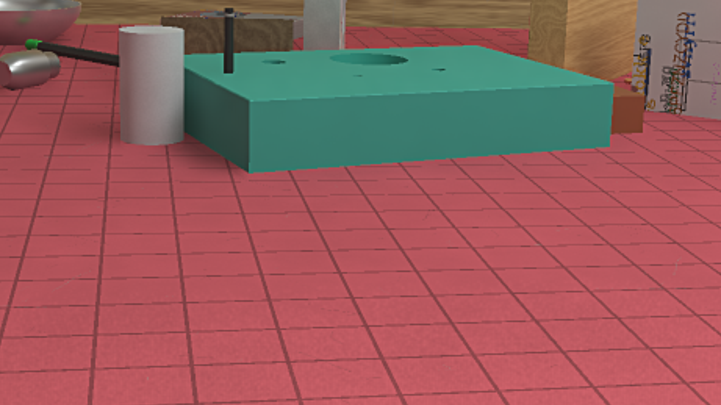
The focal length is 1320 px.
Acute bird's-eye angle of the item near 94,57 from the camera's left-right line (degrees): 41
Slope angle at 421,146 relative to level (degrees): 90
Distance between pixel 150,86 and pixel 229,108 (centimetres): 5
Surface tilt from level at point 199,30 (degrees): 90
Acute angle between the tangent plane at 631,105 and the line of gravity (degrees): 1
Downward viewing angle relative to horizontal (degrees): 14
